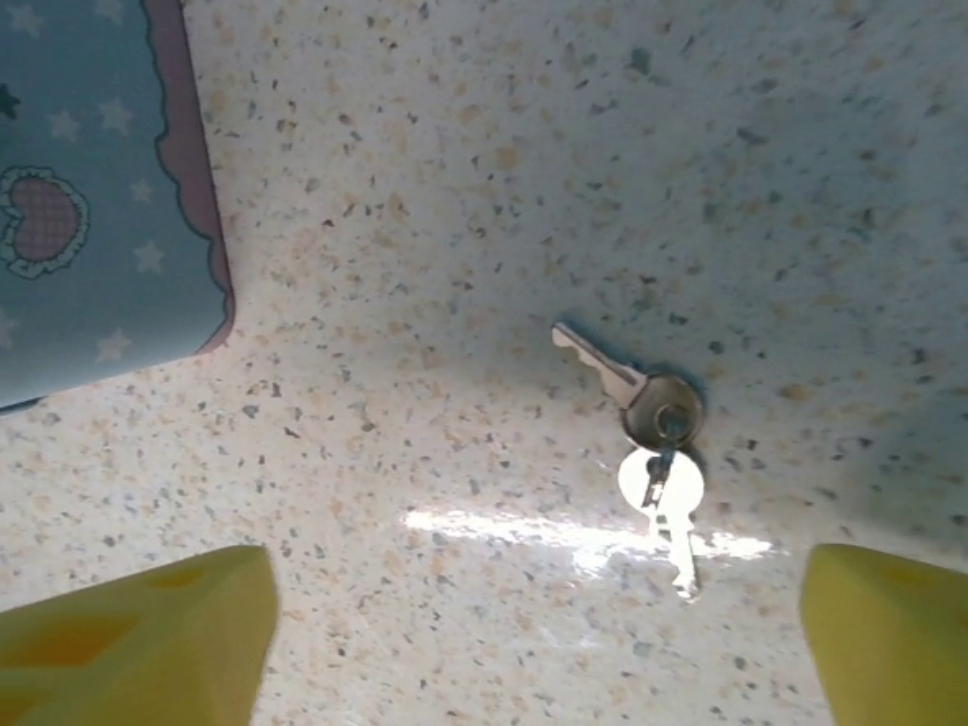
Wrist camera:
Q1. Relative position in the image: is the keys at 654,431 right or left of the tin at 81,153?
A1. right

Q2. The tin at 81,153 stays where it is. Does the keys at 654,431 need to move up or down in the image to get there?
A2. up

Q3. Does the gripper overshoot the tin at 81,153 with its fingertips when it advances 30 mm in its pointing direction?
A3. No.

